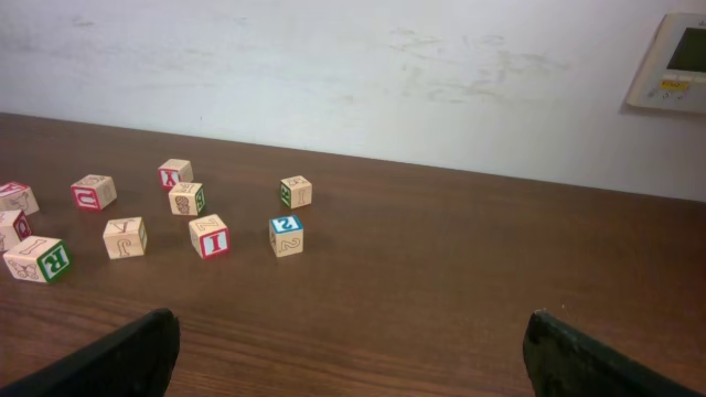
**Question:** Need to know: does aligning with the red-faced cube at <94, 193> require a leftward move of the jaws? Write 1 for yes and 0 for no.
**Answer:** 1

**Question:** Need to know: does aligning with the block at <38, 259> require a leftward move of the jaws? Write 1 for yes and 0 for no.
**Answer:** 1

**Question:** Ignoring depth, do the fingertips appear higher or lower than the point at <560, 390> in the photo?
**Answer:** The fingertips are higher in the photo.

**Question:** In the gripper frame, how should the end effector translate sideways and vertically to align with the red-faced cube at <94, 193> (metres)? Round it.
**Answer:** The gripper should go 0.30 metres left and 0.10 metres down.

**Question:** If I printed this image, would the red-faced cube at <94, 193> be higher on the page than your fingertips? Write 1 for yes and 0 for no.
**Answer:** 1.

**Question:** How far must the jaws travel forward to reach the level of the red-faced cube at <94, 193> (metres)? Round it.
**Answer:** 0.31 metres from the fingertips.

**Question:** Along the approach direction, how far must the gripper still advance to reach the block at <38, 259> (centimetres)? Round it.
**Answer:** Around 19 centimetres forward.

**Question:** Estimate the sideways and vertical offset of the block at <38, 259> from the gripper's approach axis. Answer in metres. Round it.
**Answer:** The sideways and vertical offset from the gripper's axis to the block at <38, 259> is 0.27 metres left and 0.11 metres down.

